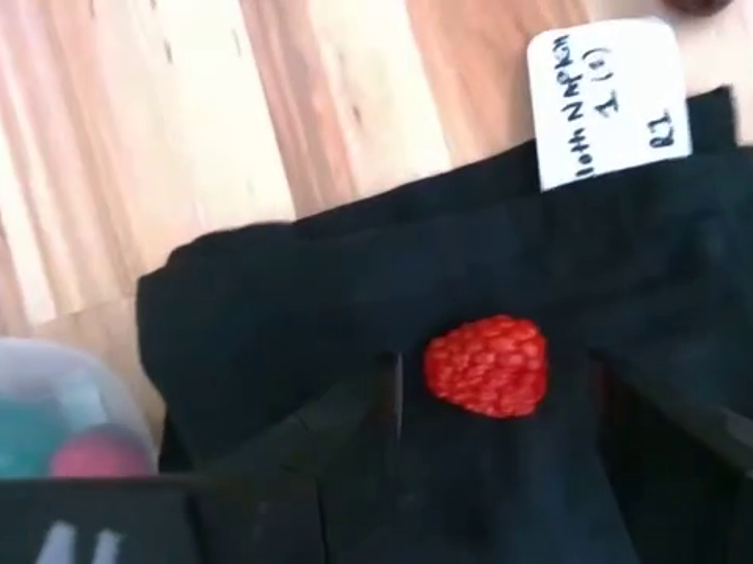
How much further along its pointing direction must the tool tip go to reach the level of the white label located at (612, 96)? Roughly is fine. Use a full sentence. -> Ignoring sideways offset, the white label located at (612, 96) is ahead of the fingertips along the gripper's pointing direction by 35 mm.
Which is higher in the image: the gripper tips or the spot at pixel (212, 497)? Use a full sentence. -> In the image, the gripper tips appear higher than the spot at pixel (212, 497).
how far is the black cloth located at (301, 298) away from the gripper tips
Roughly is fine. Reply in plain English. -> Distance from the fingertips to the black cloth located at (301, 298): 46 mm.
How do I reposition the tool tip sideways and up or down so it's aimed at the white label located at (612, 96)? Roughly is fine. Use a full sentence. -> The horizontal and vertical correction to target the white label located at (612, 96) is 28 mm to the right and 55 mm up.
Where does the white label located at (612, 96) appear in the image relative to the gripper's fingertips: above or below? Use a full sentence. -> In the image, the white label located at (612, 96) is above the gripper's fingertips.
